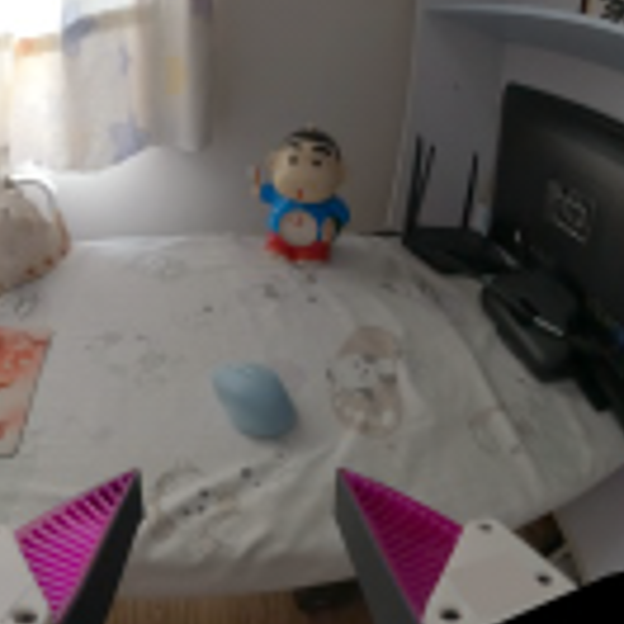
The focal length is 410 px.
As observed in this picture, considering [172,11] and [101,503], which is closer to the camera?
[101,503]

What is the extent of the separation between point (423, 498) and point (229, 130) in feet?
2.63

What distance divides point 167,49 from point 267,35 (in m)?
0.21

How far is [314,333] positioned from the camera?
0.54m

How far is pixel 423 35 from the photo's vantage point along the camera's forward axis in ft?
2.50

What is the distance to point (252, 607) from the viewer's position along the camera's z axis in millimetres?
839

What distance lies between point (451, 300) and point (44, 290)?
645 mm

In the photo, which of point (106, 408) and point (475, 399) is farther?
point (475, 399)

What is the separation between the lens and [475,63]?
2.704ft

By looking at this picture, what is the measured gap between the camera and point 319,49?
2.549ft

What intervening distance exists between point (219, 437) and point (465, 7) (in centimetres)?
85.1

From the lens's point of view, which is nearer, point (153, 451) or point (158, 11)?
point (153, 451)

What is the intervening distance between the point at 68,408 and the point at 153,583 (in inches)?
8.04

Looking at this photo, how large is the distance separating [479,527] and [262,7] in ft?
3.06

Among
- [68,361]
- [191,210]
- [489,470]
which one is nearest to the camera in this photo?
[489,470]

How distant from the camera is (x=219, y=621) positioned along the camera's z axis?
2.577 feet

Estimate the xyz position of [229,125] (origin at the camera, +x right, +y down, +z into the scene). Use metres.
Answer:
(-0.168, -0.412, 0.832)

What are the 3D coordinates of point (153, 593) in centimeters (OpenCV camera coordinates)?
(-11.9, 23.2, 26.2)

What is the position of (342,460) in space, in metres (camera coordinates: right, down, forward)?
(0.033, 0.142, 0.380)

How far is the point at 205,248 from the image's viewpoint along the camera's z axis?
69.4 cm

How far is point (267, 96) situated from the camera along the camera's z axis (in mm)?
817

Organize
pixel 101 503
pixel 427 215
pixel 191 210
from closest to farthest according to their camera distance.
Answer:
pixel 101 503 < pixel 191 210 < pixel 427 215

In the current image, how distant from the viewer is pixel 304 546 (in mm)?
302
